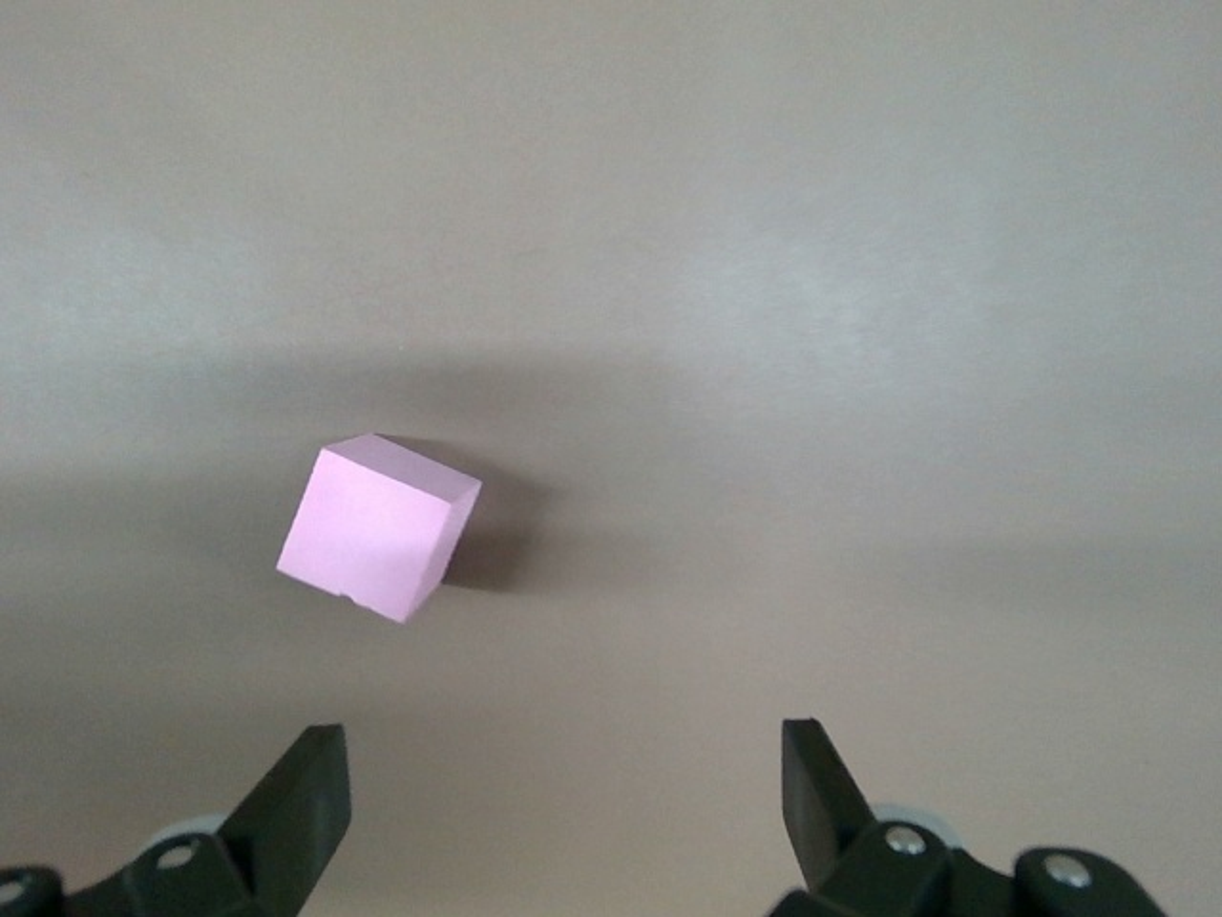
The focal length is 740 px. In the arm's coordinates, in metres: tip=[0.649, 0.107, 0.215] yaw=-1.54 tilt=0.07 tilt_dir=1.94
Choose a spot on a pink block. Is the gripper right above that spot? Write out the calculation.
Pink block: at (384, 511)
Spot straight below the gripper: (619, 517)
Offset right in the image ~ -0.101 m
Offset up in the image ~ 0.015 m
Image right, in the arm's axes = (cos(yaw), sin(yaw)) = (cos(-1.54), sin(-1.54)) = (0.031, -1.000)
Image up, in the arm's axes = (-sin(yaw), cos(yaw)) = (1.000, 0.031)
Move = offset right * image right + offset up * image up = -0.101 * (0.031, -1.000) + 0.015 * (1.000, 0.031) = (0.012, 0.101) m
Goal = tip + move = (0.649, 0.107) + (0.012, 0.101) = (0.661, 0.208) m
Distance to move = sqrt(0.012**2 + 0.101**2) = 0.102 m
Lined up (within 0.02 m)? 0.102 >= 0.02, so no
